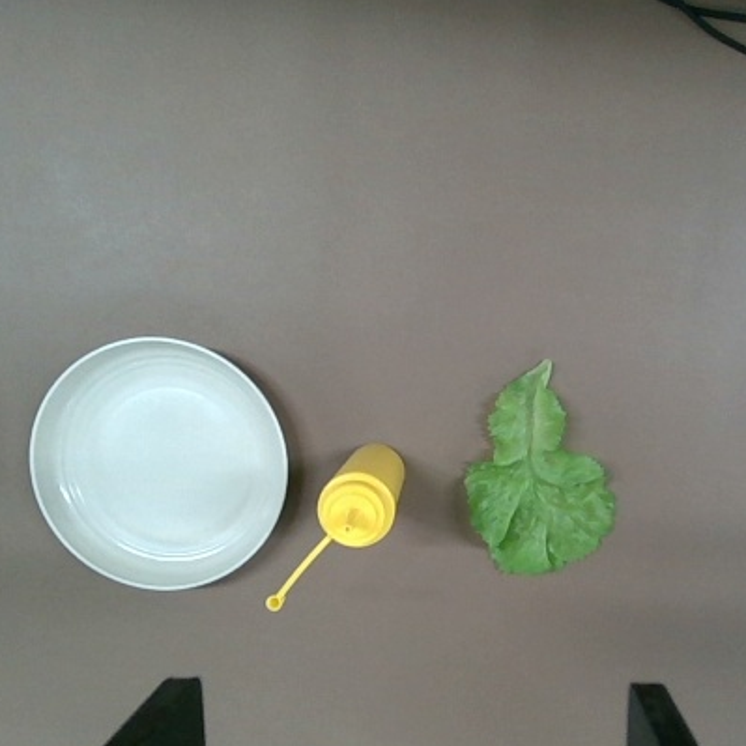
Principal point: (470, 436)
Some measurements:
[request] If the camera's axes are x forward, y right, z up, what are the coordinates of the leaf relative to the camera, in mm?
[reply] (578, 58, -53)
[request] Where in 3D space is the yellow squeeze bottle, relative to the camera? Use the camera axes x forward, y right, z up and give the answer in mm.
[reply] (438, -67, -38)
